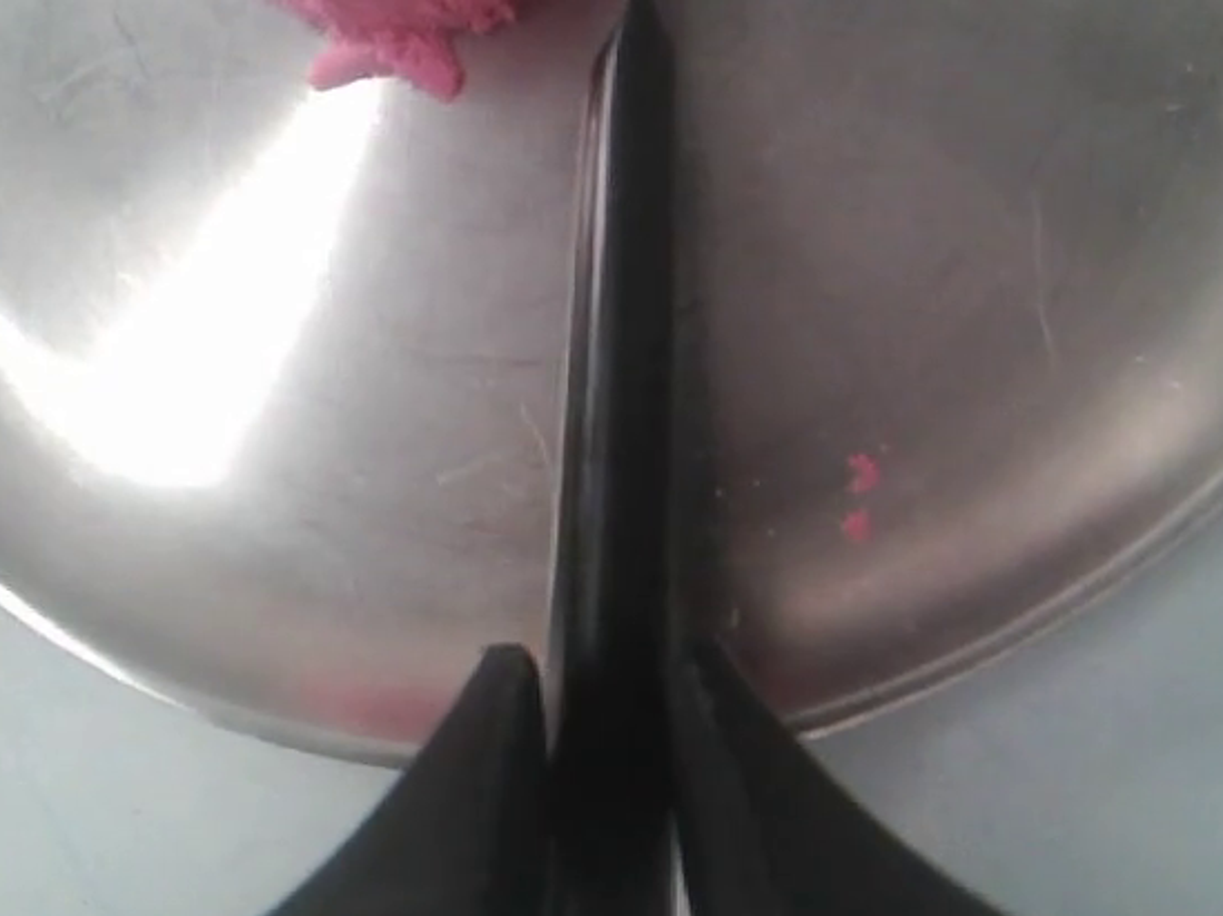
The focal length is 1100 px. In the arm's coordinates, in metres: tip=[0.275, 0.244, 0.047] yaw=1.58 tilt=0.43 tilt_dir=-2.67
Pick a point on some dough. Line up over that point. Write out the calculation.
Dough: at (393, 34)
Where the gripper would land: (573, 780)
Offset right in the picture ≈ -0.031 m
Offset up in the picture ≈ 0.093 m
Picture right, in the arm's axes = (cos(yaw), sin(yaw)) = (cos(1.58), sin(1.58)) = (-0.009, 1.000)
Picture up, in the arm's axes = (-sin(yaw), cos(yaw)) = (-1.000, -0.009)
Move = offset right · picture right + offset up · picture up = -0.031 · (-0.009, 1.000) + 0.093 · (-1.000, -0.009) = (-0.093, -0.032) m
Goal = tip + move = (0.275, 0.244) + (-0.093, -0.032) = (0.182, 0.212) m
Length of the move = √((-0.093)² + (-0.032)²) = 0.098 m
Lined up before the move (within 0.02 m)? 0.098 ≥ 0.02, so no
